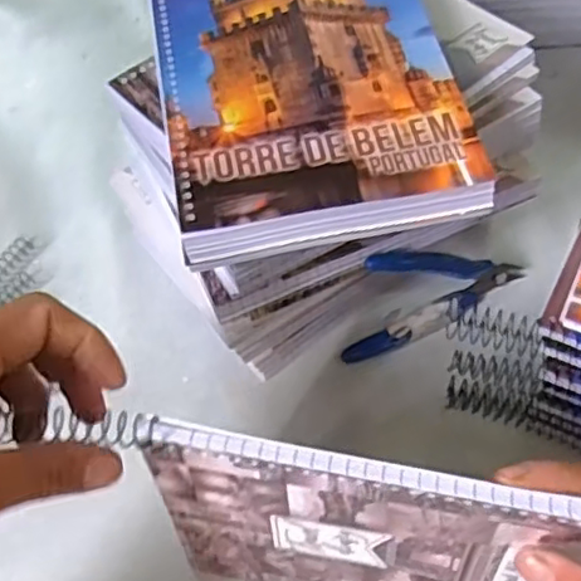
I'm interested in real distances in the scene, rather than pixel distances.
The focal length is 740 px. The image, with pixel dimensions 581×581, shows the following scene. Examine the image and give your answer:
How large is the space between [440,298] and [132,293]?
0.645ft

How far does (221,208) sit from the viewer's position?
0.335 metres

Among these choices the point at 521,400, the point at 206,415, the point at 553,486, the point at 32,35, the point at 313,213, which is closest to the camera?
the point at 553,486

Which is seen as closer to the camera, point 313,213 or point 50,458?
point 50,458

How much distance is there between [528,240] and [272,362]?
193mm

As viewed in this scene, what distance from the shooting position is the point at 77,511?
0.409 meters

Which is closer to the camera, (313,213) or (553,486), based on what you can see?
(553,486)

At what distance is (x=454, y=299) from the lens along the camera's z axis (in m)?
0.441

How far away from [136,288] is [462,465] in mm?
231

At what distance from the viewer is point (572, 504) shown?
9.76 inches

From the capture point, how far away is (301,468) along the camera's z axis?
10.42 inches

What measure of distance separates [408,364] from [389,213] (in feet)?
0.406

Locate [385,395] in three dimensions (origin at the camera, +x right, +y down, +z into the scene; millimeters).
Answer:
(55, 60, 429)

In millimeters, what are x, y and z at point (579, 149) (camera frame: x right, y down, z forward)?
(212, -104, 535)

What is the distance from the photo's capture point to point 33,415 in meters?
0.295

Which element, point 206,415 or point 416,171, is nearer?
point 416,171

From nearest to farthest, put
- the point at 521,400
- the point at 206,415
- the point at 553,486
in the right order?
the point at 553,486 < the point at 521,400 < the point at 206,415

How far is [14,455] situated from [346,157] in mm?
192

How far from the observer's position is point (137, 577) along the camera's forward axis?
0.385 meters

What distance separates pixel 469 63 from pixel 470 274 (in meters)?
0.121

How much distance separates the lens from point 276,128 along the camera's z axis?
360 mm

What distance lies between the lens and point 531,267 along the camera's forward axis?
46.3cm

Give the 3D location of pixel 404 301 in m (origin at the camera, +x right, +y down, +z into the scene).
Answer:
(0.069, 0.006, 0.452)
